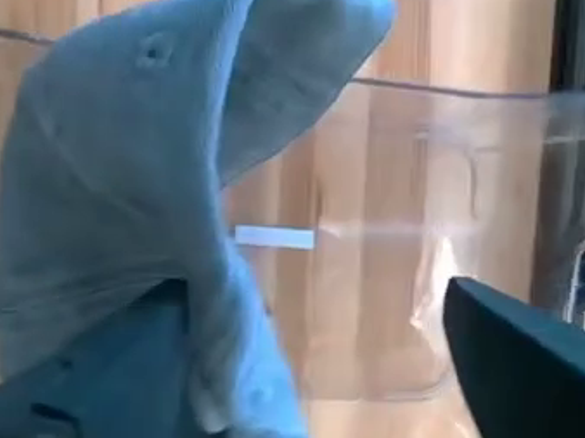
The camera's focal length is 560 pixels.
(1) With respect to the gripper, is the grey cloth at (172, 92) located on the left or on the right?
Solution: left
